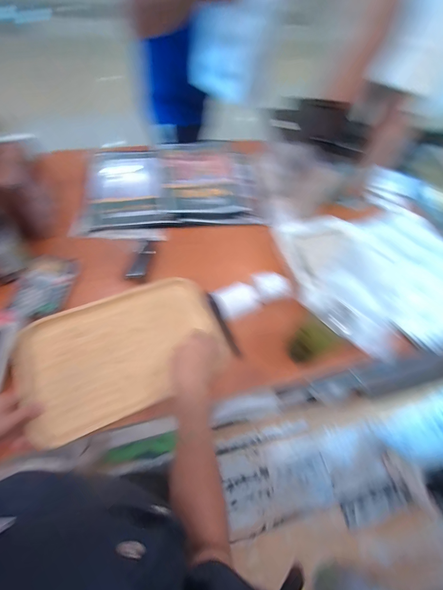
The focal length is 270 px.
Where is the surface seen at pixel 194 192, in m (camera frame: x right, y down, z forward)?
(-0.075, -0.282, 0.746)

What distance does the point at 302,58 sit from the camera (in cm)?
116.3

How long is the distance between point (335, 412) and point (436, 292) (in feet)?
2.64

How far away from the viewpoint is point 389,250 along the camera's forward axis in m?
0.71

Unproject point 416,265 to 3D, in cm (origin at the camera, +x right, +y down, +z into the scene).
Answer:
(51.4, -7.8, 71.3)

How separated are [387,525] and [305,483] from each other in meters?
0.39

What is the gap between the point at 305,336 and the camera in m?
0.52

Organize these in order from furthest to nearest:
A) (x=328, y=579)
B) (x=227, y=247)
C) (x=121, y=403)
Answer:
1. (x=328, y=579)
2. (x=227, y=247)
3. (x=121, y=403)

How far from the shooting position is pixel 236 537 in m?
1.05

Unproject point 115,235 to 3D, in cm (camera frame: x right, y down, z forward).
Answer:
(-25.8, -14.5, 65.9)

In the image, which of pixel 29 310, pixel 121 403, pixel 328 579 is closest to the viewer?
pixel 121 403

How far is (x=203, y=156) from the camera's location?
2.727ft

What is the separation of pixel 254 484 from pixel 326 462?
1.116 feet

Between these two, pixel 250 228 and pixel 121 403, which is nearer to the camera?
pixel 121 403

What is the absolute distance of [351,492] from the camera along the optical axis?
1.16 meters

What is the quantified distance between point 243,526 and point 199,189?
127.1 centimetres

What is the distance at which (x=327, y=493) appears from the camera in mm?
1155

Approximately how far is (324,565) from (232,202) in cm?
138.6

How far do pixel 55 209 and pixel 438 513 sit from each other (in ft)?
5.82

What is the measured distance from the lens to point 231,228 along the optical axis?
0.70m

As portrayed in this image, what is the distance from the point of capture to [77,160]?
0.77 meters

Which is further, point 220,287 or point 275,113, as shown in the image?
point 275,113
